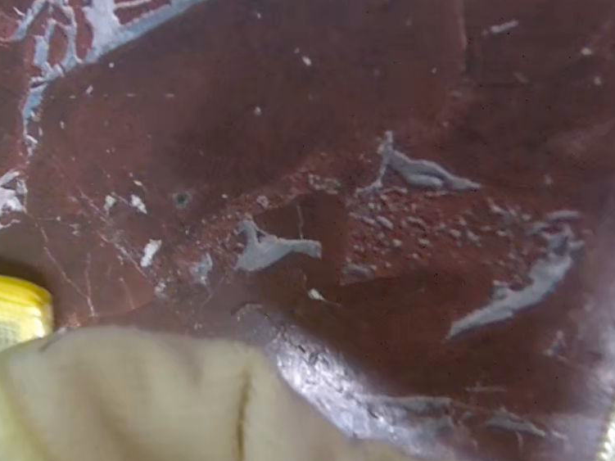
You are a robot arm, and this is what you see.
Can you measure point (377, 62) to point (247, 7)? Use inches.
1.3
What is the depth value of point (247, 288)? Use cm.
15.4
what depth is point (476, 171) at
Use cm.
12.3
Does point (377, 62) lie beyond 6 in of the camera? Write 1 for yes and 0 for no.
0
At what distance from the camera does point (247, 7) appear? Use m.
0.130
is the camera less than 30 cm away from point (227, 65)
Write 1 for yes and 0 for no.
1
